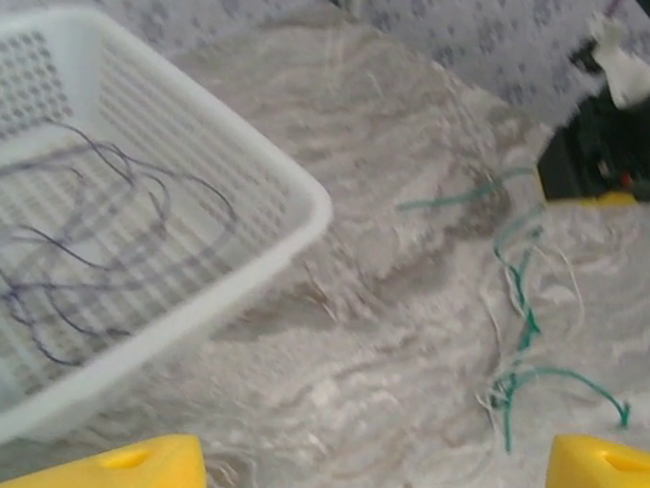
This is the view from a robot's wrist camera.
- Need depth of the white basket near (x=211, y=113) from the camera. A rough figure will do. Don't use digits.
- Forty-four centimetres
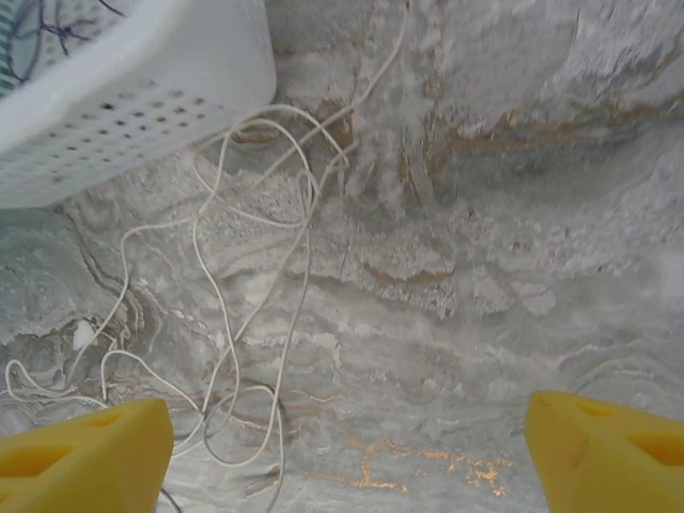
- Need depth of the surface at (x=372, y=107) from the camera. A rough figure will do. Don't use digits.
- Twenty centimetres
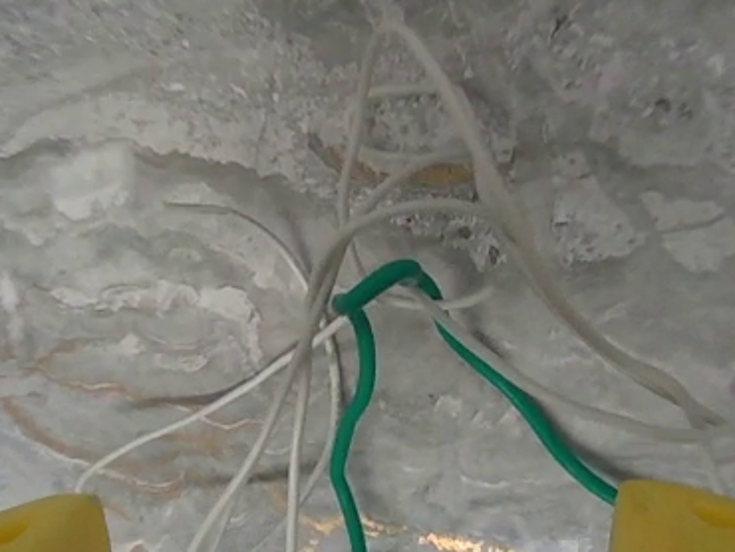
- Need depth of the marbled table near (x=10, y=149) from the camera. A rough figure will do. Don't use digits.
- Eighteen centimetres
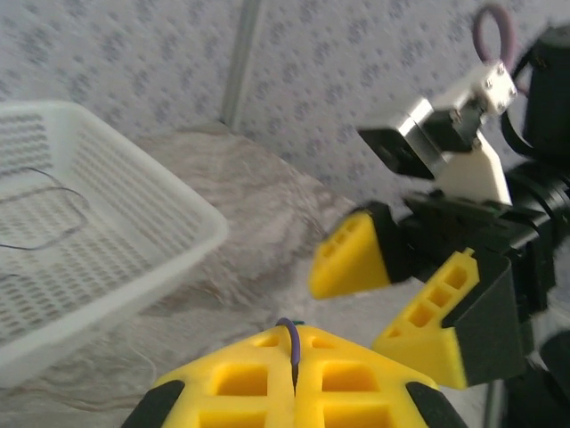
- Need depth of the surface at (x=28, y=121) from the camera. A rough figure will do. Don't use digits.
- Forty-six centimetres
